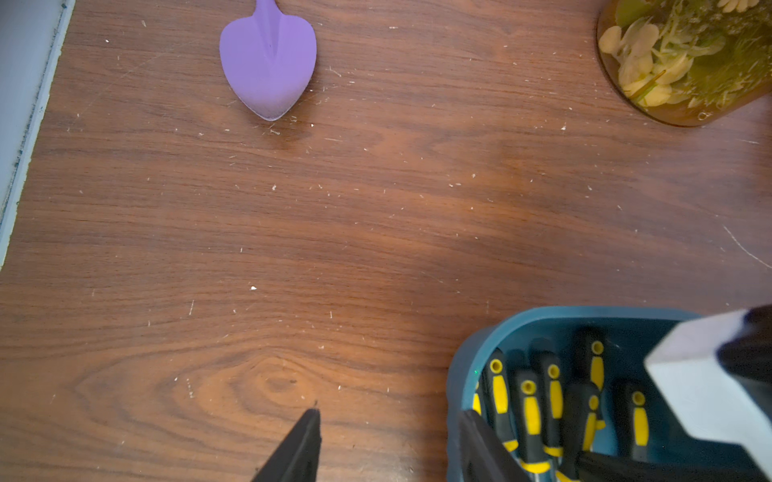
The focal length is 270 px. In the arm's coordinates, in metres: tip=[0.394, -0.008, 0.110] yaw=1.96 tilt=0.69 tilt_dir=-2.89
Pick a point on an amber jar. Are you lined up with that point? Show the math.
Amber jar: at (684, 54)
Spot straight below the gripper: (372, 371)
Offset right in the picture ≈ 0.227 m
Offset up in the picture ≈ 0.212 m
Picture right, in the arm's axes = (cos(yaw), sin(yaw)) = (cos(1.96), sin(1.96)) = (-0.379, 0.925)
Picture up, in the arm's axes = (-sin(yaw), cos(yaw)) = (-0.925, -0.379)
Move = offset right × picture right + offset up × picture up = 0.227 × (-0.379, 0.925) + 0.212 × (-0.925, -0.379) = (-0.282, 0.130) m
New position = tip + move = (0.394, -0.008) + (-0.282, 0.130) = (0.112, 0.122) m
Distance to move = √((-0.282)² + 0.130²) = 0.311 m
Lined up (within 0.02 m)? 0.311 ≥ 0.02, so no
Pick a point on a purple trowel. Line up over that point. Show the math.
Purple trowel: at (266, 42)
Spot straight below the gripper: (372, 371)
Offset right in the picture ≈ -0.084 m
Offset up in the picture ≈ 0.232 m
Picture right, in the arm's axes = (cos(yaw), sin(yaw)) = (cos(1.96), sin(1.96)) = (-0.379, 0.925)
Picture up, in the arm's axes = (-sin(yaw), cos(yaw)) = (-0.925, -0.379)
Move = offset right × picture right + offset up × picture up = -0.084 × (-0.379, 0.925) + 0.232 × (-0.925, -0.379) = (-0.183, -0.166) m
New position = tip + move = (0.394, -0.008) + (-0.183, -0.166) = (0.211, -0.174) m
Distance to move = √((-0.183)² + (-0.166)²) = 0.247 m
Lined up before the move (within 0.02 m)? 0.247 ≥ 0.02, so no
